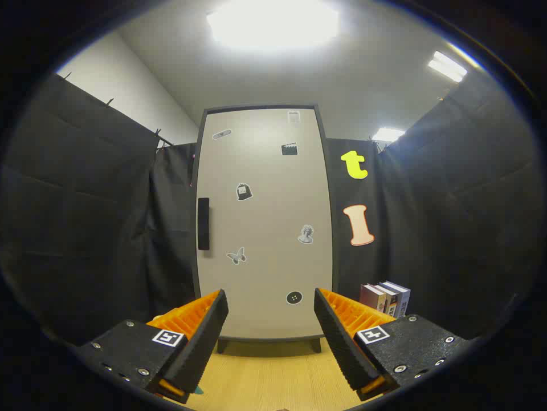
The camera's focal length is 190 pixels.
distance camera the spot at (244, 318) 15.5 in
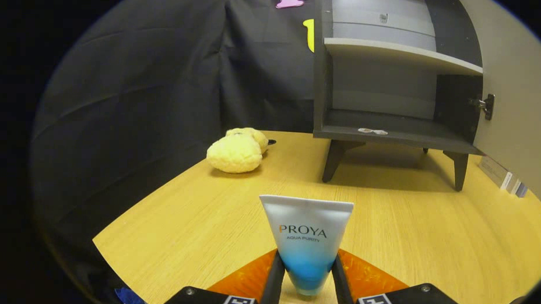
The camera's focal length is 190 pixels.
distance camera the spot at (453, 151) 9.0 in
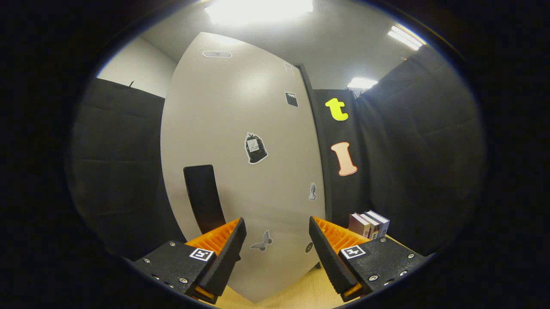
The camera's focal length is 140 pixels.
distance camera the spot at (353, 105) 45.9 in
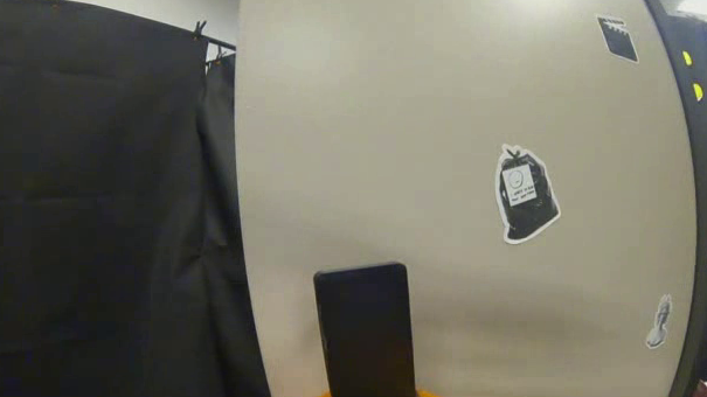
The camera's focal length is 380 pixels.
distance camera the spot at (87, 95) 34.4 in
